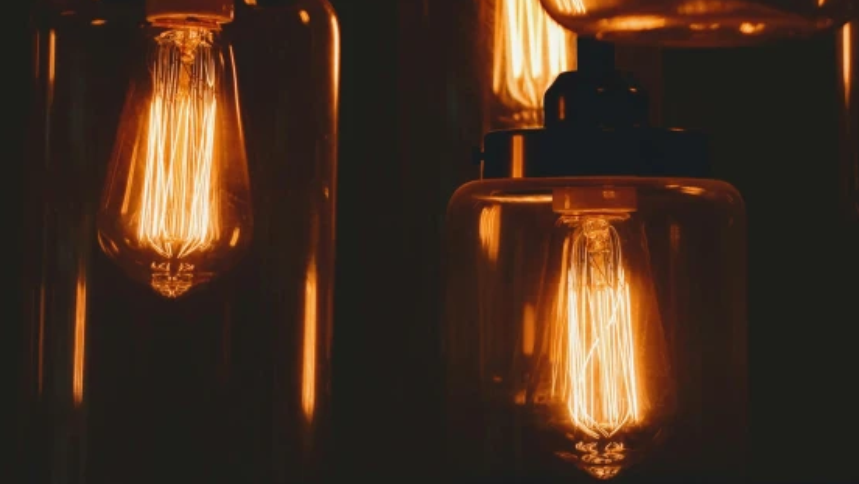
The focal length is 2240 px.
estimated width of the pendant light fixture at (593, 296) - 12.6 centimeters
object length the glowing filament at (181, 148) - 9.4 centimeters
width of the glowing filament at (181, 148) in scene - 2.9 centimeters
the light bulb at (178, 150) to the pendant light fixture at (593, 296) dist - 18.3 centimeters
